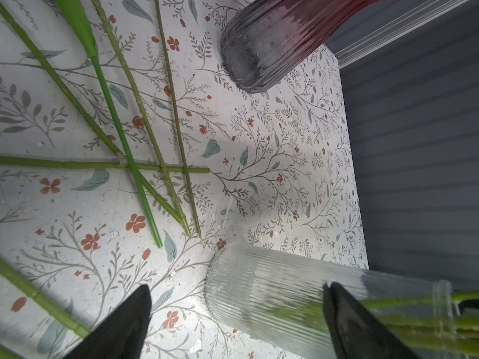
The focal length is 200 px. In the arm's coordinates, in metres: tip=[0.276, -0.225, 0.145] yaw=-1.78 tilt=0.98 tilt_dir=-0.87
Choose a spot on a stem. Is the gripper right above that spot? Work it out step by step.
Stem: pixel (7, 273)
Going straight down, the gripper lands at: (140, 266)
Offset right in the picture ~ -0.083 m
Offset up in the picture ~ 0.005 m (measured parallel to the ground, though from here the point appears below the landing spot)
Picture right, in the arm's axes = (cos(yaw), sin(yaw)) = (cos(-1.78), sin(-1.78)) = (-0.208, -0.978)
Picture up, in the arm's axes = (-sin(yaw), cos(yaw)) = (0.978, -0.208)
Move = offset right * picture right + offset up * picture up = -0.083 * (-0.208, -0.978) + 0.005 * (0.978, -0.208) = (0.022, 0.080) m
Target = tip + move = (0.276, -0.225) + (0.022, 0.080) = (0.298, -0.145) m
Length of the move = sqrt(0.022**2 + 0.080**2) = 0.083 m
Lined up (within 0.02 m)? 0.083 >= 0.02, so no
